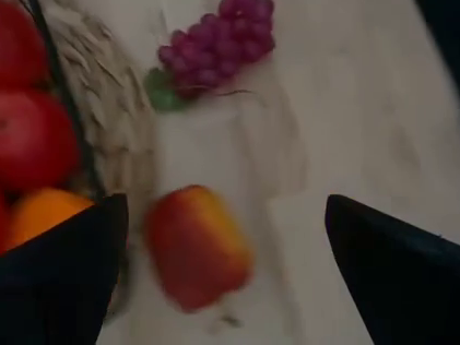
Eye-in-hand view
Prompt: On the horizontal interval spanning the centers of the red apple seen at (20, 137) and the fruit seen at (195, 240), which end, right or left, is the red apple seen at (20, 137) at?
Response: left

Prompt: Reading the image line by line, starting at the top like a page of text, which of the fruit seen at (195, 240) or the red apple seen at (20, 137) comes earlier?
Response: the red apple

